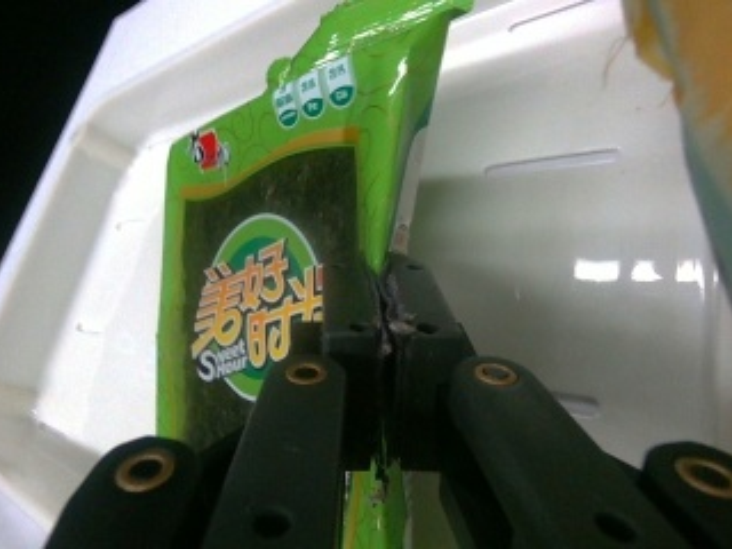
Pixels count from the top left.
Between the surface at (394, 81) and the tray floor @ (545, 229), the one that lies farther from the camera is the tray floor @ (545, 229).
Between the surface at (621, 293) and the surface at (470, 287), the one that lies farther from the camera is the surface at (470, 287).
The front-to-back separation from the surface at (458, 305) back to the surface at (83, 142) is 151 millimetres.
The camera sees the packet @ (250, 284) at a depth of 130 millimetres.
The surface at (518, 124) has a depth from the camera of 152 millimetres.
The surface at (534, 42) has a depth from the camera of 160 millimetres.
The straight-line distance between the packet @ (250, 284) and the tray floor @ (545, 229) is 79 millimetres.
